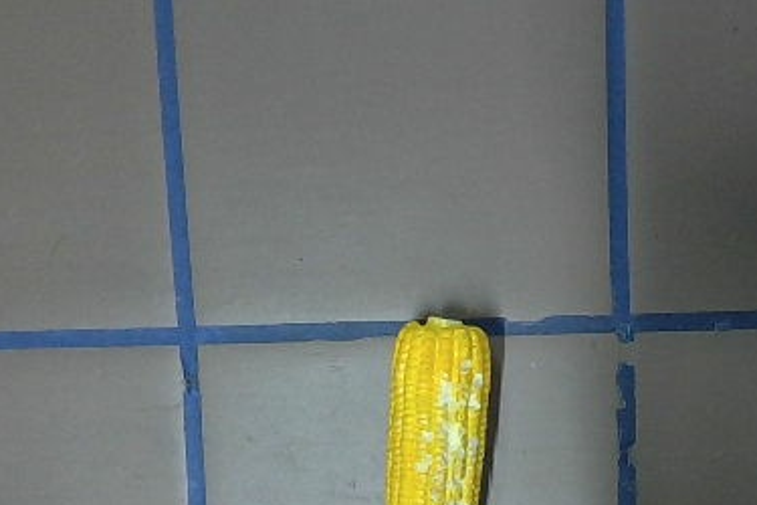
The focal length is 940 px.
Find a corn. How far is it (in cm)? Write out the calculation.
Position in the image: (435, 475)
Endpoints: (386, 488), (483, 493)
Span in pixels = √((483 - 386)² + (493 - 488)²) = 97 px
True span ≈ 4.9 cm
Distance = focal length × true span / span in pixels = 940 × 4.9 / 97 = 47.5 cm
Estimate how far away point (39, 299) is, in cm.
51.3
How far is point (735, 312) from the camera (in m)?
0.501
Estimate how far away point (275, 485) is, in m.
0.519
